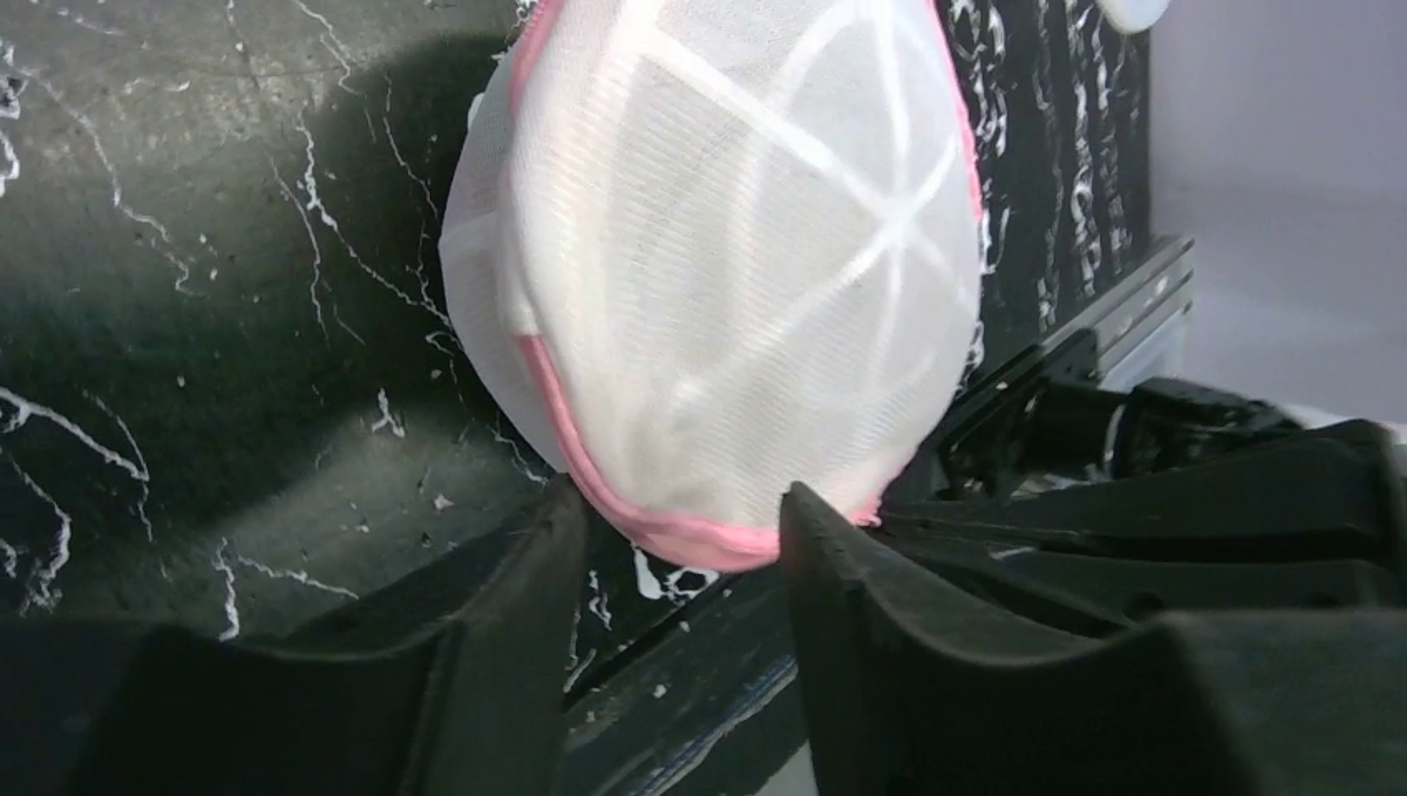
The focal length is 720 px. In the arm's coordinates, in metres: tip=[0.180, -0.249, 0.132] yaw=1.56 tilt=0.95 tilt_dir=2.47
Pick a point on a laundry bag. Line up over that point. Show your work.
Laundry bag: at (710, 241)
Going straight down, the gripper lands at: (679, 490)
Error right in the picture ≈ -0.001 m
Error up in the picture ≈ 0.050 m
Picture right, in the arm's axes = (cos(yaw), sin(yaw)) = (cos(1.56), sin(1.56)) = (0.011, 1.000)
Picture up, in the arm's axes = (-sin(yaw), cos(yaw)) = (-1.000, 0.011)
Move = error right × picture right + error up × picture up = -0.001 × (0.011, 1.000) + 0.050 × (-1.000, 0.011) = (-0.050, 0.000) m
Target = tip + move = (0.180, -0.249) + (-0.050, 0.000) = (0.130, -0.249) m
Length of the move = √((-0.050)² + 0.000²) = 0.050 m
Lined up to begin with (within 0.02 m)? 0.050 ≥ 0.02, so no
